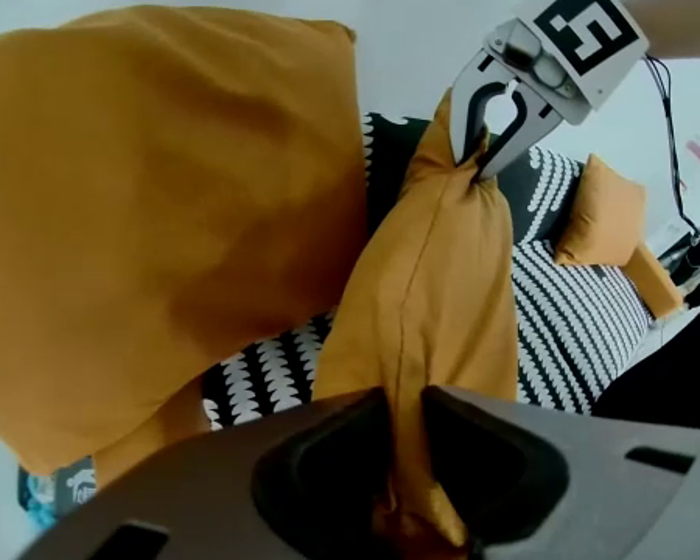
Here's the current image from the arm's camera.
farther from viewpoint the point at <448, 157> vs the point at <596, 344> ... The point at <596, 344>.
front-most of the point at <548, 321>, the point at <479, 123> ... The point at <479, 123>.
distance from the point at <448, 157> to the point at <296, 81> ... 16.3 cm.
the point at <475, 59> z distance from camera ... 14.0 cm.
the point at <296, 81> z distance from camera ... 17.9 cm.
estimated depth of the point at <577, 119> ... 11.5 cm.
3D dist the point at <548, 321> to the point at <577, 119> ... 55.6 cm.
